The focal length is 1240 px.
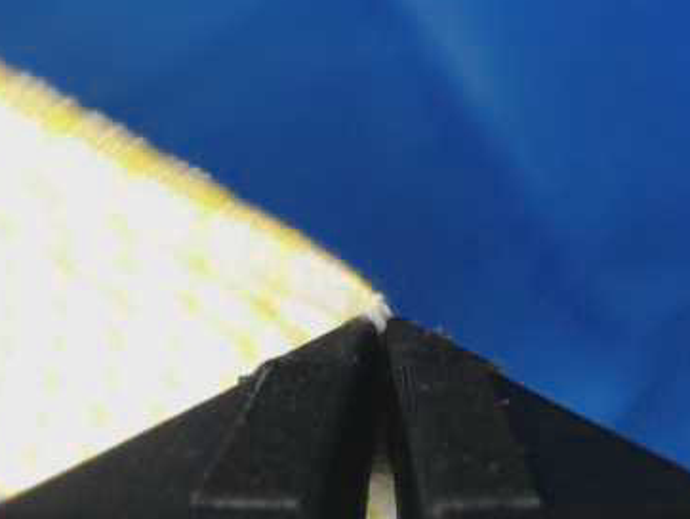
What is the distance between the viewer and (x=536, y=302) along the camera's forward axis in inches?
11.67

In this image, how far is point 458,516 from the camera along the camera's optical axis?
0.085 meters

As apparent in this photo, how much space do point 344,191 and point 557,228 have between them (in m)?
0.054

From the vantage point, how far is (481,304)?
11.73 inches

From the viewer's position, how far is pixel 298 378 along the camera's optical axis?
4.81 inches

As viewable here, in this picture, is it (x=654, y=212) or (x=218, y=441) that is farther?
(x=654, y=212)

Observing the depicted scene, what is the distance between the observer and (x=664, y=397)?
0.932 ft

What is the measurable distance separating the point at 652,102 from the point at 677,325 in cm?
6.0

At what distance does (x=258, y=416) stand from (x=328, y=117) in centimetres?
21.8

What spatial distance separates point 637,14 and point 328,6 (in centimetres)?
8.1

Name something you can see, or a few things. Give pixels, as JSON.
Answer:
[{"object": "cloth", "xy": [42, 292]}]

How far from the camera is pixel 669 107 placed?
31.1 centimetres

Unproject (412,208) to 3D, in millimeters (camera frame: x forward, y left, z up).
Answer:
(309, -17, 13)

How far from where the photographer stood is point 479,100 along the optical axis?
31.8cm

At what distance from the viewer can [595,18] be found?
323 mm

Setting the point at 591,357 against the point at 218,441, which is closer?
the point at 218,441

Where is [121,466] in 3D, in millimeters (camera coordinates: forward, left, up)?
(96, 17, -16)
